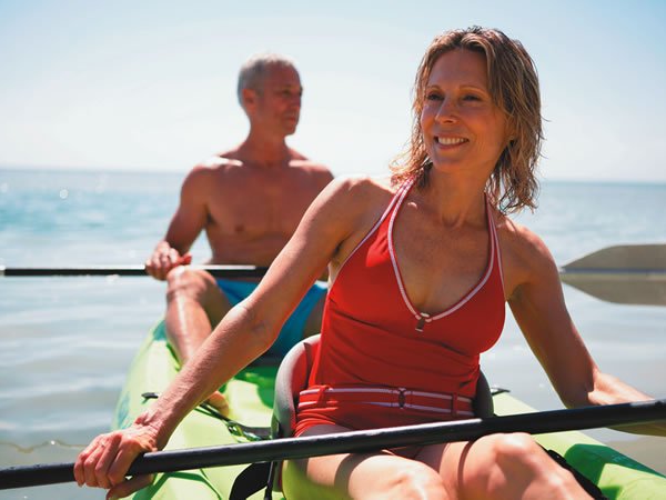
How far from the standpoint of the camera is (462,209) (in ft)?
6.95

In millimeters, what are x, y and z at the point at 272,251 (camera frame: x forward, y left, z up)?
(4271, 347, -9)

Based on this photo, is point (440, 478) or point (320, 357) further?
point (320, 357)

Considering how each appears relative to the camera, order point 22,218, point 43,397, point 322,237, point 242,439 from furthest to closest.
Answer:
1. point 22,218
2. point 43,397
3. point 242,439
4. point 322,237

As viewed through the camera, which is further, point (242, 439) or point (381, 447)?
point (242, 439)

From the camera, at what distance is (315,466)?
1.80 meters

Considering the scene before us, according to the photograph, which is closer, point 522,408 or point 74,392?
point 522,408

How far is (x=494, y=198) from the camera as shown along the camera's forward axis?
7.41ft

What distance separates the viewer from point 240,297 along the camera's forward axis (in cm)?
399

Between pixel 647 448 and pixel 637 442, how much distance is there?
0.09 m

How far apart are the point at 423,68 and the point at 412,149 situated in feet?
0.80

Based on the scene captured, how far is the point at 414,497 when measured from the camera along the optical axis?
58.9 inches

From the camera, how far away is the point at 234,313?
1.85 meters

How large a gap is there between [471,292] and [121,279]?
8.72m

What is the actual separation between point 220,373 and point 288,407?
10.8 inches

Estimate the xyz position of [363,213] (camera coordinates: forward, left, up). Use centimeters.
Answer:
(201, -8, 10)

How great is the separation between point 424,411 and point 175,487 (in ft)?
2.27

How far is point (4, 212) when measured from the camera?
69.7ft

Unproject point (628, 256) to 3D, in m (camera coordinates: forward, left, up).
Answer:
(5.08, -2.02, -0.04)

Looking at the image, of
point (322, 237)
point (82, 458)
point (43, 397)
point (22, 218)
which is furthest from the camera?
point (22, 218)

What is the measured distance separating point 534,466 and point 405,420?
1.47ft

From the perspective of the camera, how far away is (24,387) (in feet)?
16.4

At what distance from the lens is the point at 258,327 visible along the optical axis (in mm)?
1857
